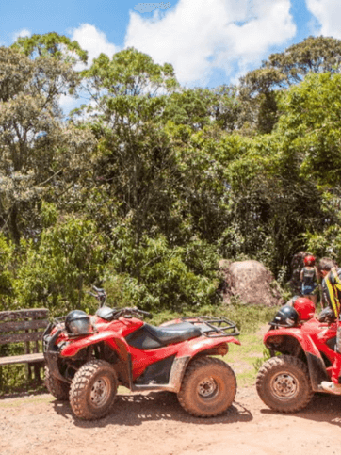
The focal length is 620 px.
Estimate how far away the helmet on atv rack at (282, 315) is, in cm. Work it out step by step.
Endpoints: (270, 322), (297, 322)
Real span ≈ 31.0 cm
Span in the image = 297 - 270 = 27 px
Distance = focal length · real span / span in the image = 620 · 31.0 / 27 = 711.9 cm
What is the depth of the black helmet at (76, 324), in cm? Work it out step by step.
Endpoints: (64, 325), (92, 325)
Real span ≈ 30.3 cm
Span in the image = 92 - 64 = 28 px
Distance = focal length · real span / span in the image = 620 · 30.3 / 28 = 670.9 cm
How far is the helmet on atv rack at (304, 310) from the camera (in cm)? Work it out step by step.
Endpoints: (304, 297), (304, 320)
Real span ≈ 27.7 cm
Span in the image = 320 - 297 = 23 px
Distance = focal length · real span / span in the image = 620 · 27.7 / 23 = 746.7 cm
